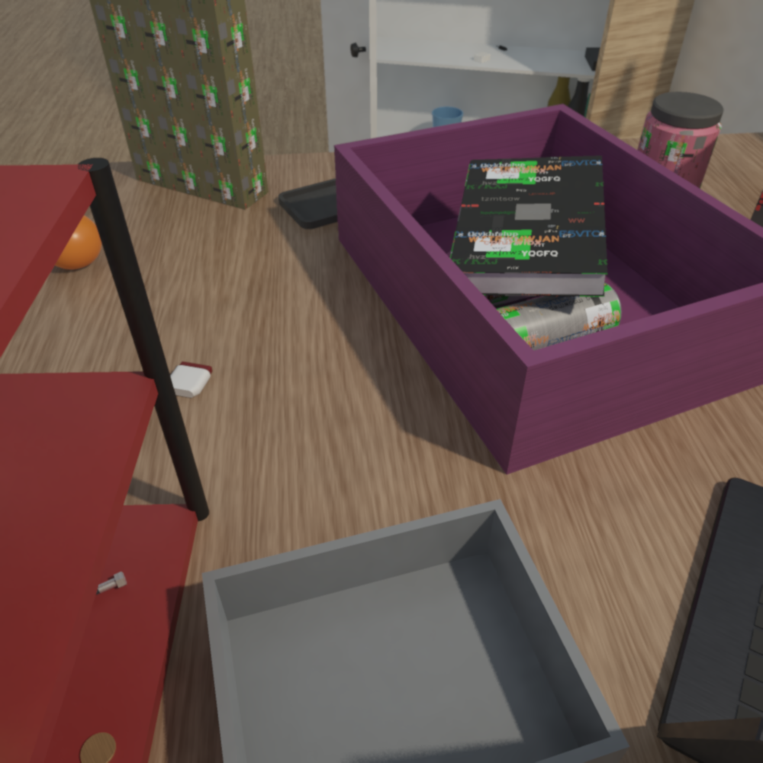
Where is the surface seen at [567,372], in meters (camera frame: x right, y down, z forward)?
(0.138, -0.007, 0.506)

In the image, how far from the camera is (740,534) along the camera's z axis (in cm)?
50.7

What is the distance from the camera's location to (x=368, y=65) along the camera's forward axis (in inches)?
53.35

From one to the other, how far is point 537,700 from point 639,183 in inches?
21.44

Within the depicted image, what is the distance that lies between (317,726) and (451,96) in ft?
5.824

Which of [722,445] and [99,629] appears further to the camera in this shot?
[722,445]

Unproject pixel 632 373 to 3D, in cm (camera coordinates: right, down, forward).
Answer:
(20.0, -0.6, 54.2)

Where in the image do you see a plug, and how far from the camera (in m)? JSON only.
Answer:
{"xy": [190, 378], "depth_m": 0.633}

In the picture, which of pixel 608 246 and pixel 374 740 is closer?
pixel 374 740

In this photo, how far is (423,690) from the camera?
0.433 m

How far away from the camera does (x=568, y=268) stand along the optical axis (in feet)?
1.972

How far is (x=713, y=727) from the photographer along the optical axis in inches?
11.28

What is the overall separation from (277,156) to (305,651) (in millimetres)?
761

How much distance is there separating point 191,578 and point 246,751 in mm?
131

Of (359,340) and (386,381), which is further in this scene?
(359,340)

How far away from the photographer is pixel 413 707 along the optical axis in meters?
0.425

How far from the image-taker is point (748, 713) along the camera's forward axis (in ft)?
1.353

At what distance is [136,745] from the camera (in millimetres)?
400
